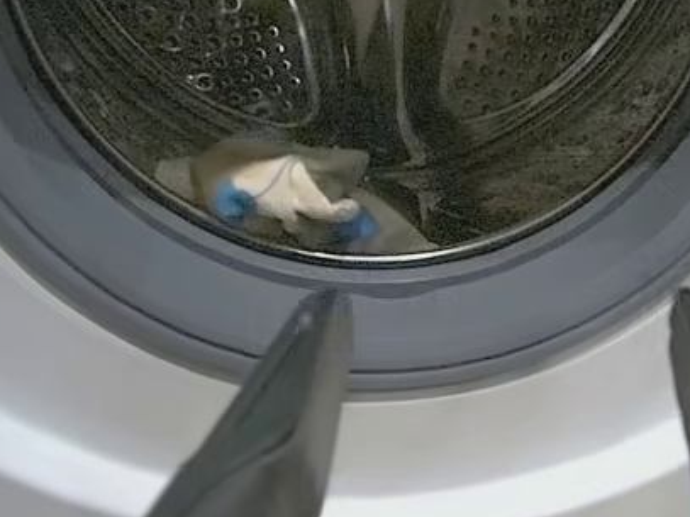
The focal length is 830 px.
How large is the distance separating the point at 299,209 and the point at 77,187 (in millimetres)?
100

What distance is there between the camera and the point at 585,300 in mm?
345

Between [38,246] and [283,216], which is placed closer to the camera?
[38,246]

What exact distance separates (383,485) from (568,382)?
4.04 inches

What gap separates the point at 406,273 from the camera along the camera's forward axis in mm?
412

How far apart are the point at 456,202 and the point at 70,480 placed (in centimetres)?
20.8

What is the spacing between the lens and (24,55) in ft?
1.123

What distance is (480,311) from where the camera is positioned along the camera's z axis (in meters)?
0.373

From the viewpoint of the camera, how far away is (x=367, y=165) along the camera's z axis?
0.411 metres

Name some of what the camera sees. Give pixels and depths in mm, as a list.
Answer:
- crumpled pale-yellow garment [272, 189]: 404 mm

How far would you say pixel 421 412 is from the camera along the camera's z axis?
0.385 m

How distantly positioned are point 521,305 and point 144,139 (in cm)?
18.7

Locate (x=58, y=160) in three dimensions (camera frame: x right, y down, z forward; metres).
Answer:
(-0.111, -0.039, 0.349)

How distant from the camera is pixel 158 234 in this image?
38.5 centimetres

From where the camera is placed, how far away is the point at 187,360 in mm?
367

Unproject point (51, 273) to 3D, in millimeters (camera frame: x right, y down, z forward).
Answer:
(-109, 5, 341)
